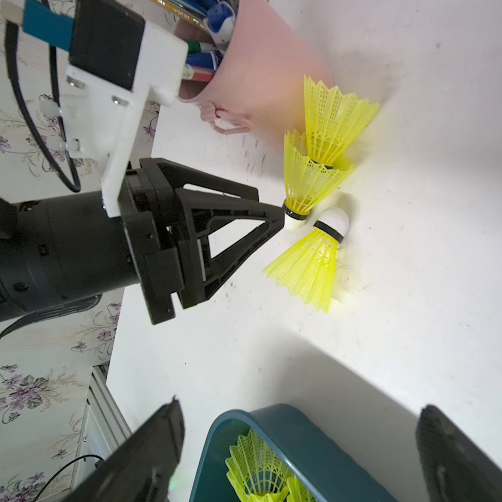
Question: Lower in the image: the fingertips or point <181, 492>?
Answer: Point <181, 492>

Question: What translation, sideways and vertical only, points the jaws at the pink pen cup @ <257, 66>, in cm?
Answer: Left: 2.5 centimeters, up: 10.8 centimeters

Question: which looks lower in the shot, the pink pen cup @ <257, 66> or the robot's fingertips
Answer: The robot's fingertips

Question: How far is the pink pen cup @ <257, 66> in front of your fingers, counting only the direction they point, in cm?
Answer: 17.4 centimeters

